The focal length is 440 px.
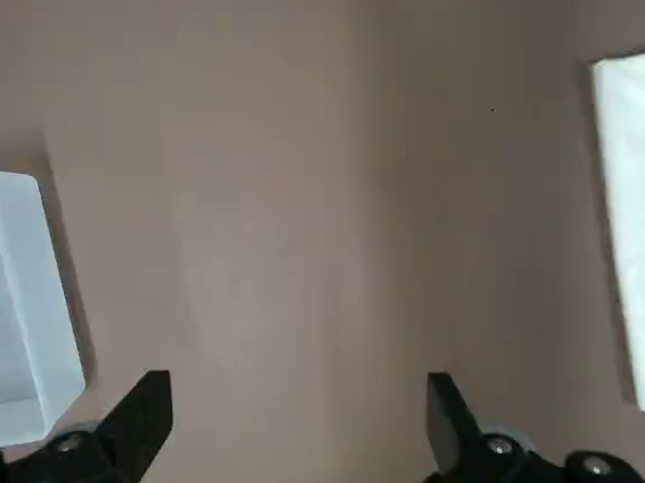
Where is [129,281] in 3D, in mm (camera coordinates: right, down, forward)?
(-261, 54, 595)

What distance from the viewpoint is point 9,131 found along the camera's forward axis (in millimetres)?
566

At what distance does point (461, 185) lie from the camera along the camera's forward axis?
57.5 centimetres

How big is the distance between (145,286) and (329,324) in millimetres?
254

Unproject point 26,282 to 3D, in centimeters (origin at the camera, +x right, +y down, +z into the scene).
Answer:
(-34.7, 4.8, 51.7)

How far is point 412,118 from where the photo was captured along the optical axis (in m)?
0.562

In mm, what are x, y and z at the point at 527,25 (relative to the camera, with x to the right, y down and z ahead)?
(257, -271, 545)

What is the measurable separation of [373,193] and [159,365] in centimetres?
37.7

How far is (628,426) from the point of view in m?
0.623

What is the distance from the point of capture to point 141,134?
56.6 cm

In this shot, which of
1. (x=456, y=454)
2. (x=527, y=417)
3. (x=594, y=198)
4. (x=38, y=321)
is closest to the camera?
(x=456, y=454)

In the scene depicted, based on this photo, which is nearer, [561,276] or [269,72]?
[269,72]

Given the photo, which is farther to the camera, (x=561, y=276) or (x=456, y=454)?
(x=561, y=276)

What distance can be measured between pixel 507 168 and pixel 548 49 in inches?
6.16

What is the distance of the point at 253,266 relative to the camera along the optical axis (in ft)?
1.941

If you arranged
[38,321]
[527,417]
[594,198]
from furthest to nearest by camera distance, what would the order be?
[527,417] > [594,198] > [38,321]

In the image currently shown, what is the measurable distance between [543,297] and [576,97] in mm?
265

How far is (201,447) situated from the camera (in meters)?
0.630

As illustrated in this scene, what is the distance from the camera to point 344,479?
2.089ft

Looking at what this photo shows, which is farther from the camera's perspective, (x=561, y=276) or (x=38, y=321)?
(x=561, y=276)

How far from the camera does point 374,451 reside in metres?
0.630

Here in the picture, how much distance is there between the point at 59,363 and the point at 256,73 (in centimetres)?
44.4

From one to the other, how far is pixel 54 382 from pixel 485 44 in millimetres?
680
